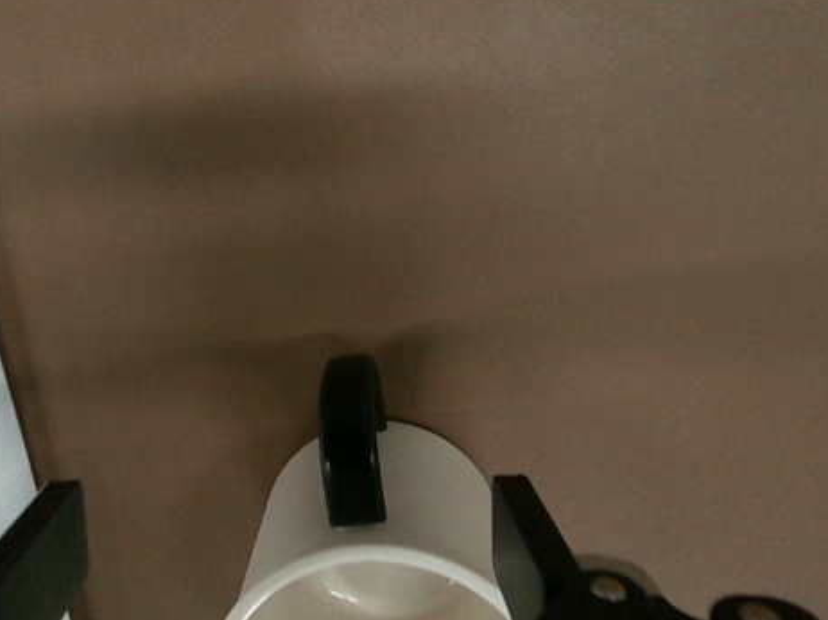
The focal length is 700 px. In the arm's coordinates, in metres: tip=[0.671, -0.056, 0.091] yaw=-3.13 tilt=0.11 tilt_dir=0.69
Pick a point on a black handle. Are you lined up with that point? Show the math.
Black handle: pixel (353, 438)
Spot straight below the gripper: (310, 409)
Gap right in the image ~ 0.014 m
Gap up in the image ~ -0.002 m
Image right, in the arm's axes = (cos(yaw), sin(yaw)) = (cos(-3.13), sin(-3.13)) = (-1.000, -0.012)
Image up, in the arm's axes = (-sin(yaw), cos(yaw)) = (0.012, -1.000)
Move = gap right * image right + gap up * image up = 0.014 * (-1.000, -0.012) + (-0.002) * (0.012, -1.000) = (-0.014, 0.002) m
Target = tip + move = (0.671, -0.056) + (-0.014, 0.002) = (0.657, -0.054) m
Distance to move = sqrt((-0.014)**2 + 0.002**2) = 0.014 m
Lined up (within 0.02 m)? 0.014 < 0.02, so yes
